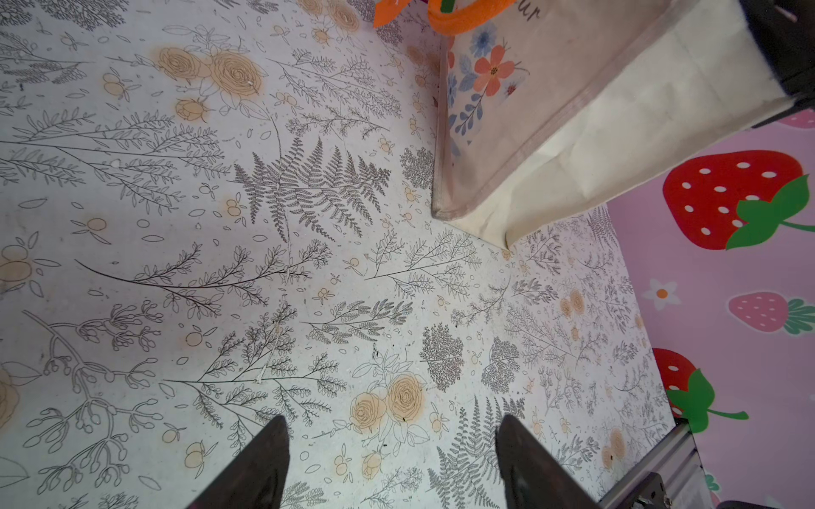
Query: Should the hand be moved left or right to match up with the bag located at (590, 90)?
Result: right
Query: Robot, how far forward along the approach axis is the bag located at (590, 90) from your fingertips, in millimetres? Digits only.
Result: 185
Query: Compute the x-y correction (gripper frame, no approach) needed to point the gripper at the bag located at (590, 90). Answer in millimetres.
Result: right by 145 and up by 100
